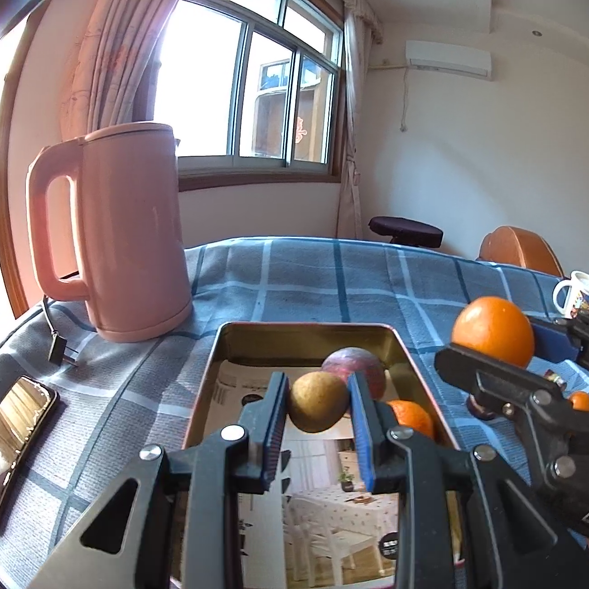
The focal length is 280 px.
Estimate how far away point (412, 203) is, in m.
2.316
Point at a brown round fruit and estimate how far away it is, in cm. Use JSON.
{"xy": [319, 399], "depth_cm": 10.3}
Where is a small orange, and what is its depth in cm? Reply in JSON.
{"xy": [490, 325], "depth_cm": 9.4}
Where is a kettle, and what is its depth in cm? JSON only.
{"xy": [133, 285], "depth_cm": 24.3}
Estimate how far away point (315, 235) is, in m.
2.155
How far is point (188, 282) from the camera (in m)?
0.320
